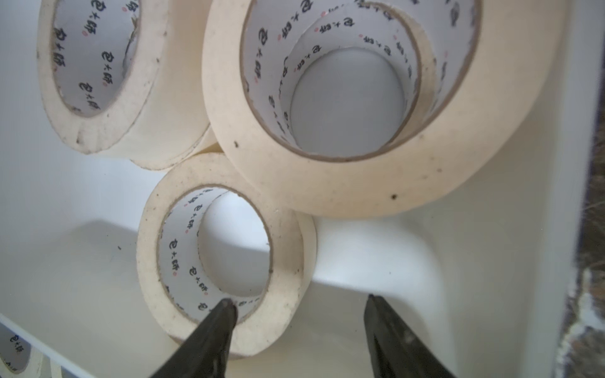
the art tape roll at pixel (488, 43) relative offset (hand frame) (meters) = right 0.052; up 0.095; forward 0.008
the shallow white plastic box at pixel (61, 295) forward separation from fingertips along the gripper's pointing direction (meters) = 0.052
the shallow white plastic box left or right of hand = left
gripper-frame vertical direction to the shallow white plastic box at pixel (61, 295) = down
